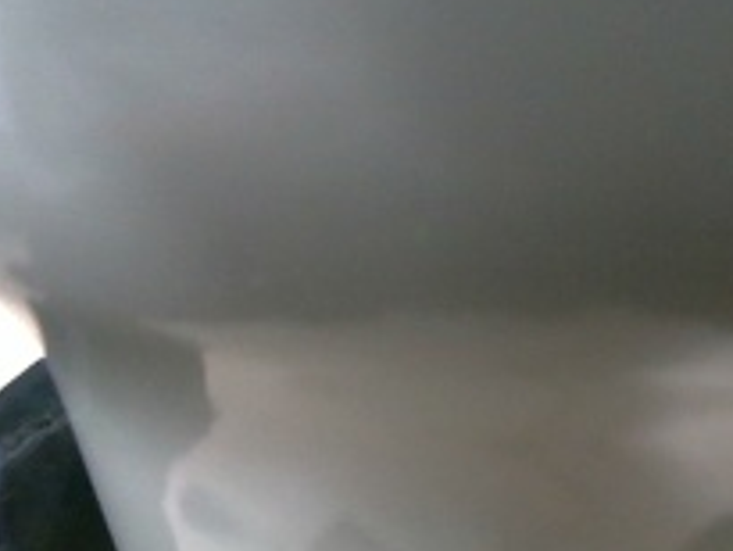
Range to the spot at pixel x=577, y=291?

Approximately 4.4cm.

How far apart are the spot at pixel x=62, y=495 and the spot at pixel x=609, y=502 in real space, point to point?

Approximately 4.8cm.

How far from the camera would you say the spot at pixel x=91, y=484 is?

Approximately 7.5cm.

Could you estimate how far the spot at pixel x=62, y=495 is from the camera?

Approximately 7.1cm.

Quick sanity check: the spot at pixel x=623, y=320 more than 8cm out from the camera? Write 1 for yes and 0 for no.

0

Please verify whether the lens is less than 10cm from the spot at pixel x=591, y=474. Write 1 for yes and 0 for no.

1

